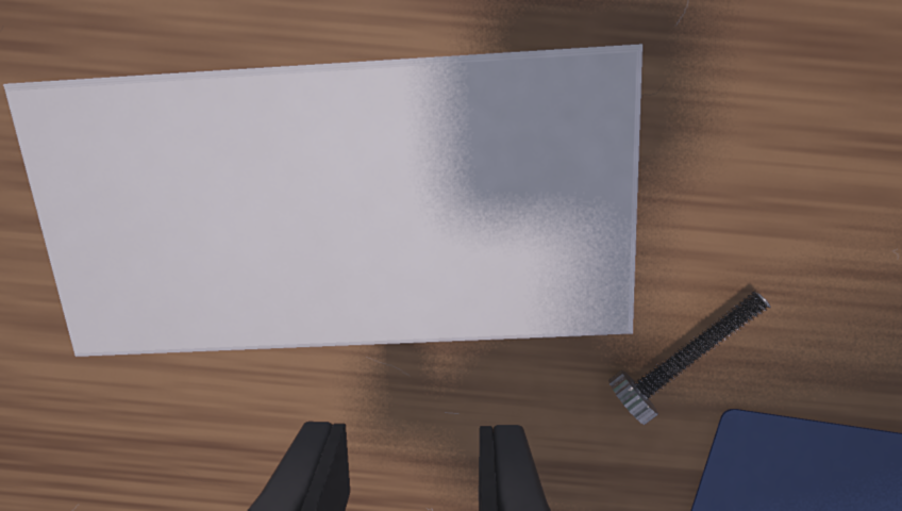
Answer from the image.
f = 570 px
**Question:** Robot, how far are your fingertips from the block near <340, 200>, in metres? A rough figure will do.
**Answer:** about 0.05m

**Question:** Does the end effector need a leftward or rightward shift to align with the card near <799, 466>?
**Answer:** right

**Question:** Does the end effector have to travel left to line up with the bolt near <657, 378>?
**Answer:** no

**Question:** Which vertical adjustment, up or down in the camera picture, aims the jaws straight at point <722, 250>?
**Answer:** up

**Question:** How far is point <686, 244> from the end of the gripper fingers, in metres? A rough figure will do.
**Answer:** about 0.09m

